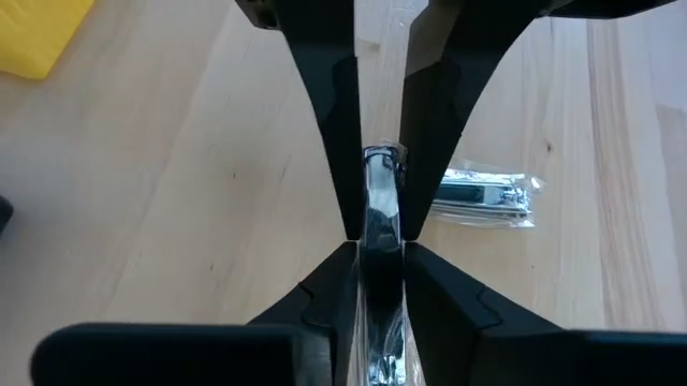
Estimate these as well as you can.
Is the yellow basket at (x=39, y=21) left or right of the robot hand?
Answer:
left
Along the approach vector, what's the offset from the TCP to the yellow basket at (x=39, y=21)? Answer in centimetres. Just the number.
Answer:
8
